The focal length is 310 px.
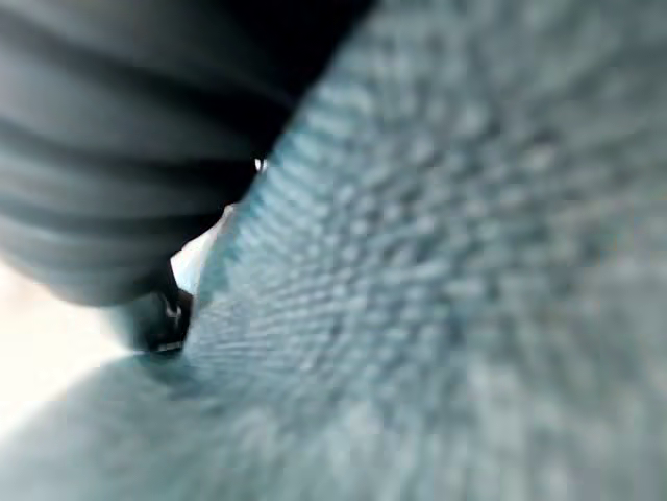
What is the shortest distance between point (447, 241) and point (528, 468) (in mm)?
26

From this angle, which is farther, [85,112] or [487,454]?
[85,112]

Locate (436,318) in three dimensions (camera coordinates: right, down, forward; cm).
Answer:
(1.5, 0.7, 4.2)

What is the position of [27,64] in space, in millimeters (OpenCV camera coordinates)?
(-65, -43, 66)

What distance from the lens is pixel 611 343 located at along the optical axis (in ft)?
0.10

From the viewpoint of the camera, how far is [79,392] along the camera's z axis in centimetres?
10.2

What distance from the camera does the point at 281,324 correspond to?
0.207ft

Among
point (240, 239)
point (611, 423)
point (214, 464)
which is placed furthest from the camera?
point (240, 239)

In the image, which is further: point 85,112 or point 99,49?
point 85,112

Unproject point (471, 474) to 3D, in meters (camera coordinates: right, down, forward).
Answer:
(0.015, 0.022, 0.033)

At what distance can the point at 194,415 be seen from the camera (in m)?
0.07

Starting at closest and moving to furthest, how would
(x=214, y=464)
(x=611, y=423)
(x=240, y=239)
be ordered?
1. (x=611, y=423)
2. (x=214, y=464)
3. (x=240, y=239)

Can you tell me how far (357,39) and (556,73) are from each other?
2.5cm

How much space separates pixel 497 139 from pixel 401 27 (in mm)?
19

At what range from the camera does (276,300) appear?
65mm

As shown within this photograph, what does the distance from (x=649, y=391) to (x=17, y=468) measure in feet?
0.72

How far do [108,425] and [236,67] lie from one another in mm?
103

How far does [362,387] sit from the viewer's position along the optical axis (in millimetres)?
47

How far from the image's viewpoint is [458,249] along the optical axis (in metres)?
0.04

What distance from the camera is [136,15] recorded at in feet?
0.21

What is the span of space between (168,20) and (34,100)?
4.6 cm

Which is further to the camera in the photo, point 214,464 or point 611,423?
point 214,464

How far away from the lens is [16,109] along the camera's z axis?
3.26 inches
